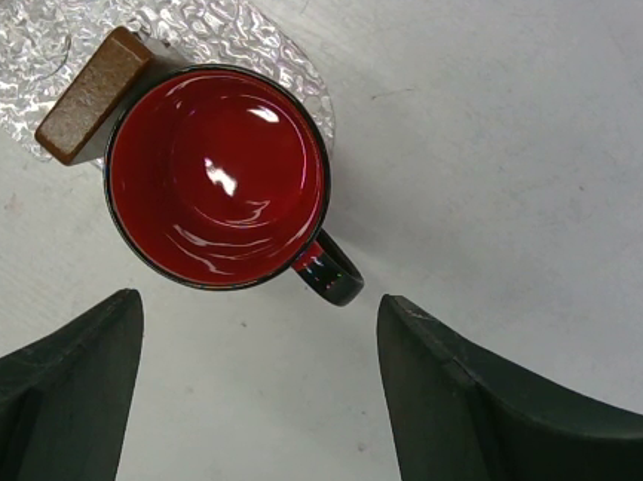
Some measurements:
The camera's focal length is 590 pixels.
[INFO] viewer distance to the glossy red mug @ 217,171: 302 millimeters
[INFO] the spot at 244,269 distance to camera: 240 millimeters
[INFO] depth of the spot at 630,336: 336 millimeters
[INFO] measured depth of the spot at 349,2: 294 millimeters
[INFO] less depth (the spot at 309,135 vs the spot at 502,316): The spot at 309,135
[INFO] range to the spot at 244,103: 290 millimeters
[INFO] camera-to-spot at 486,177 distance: 315 millimeters
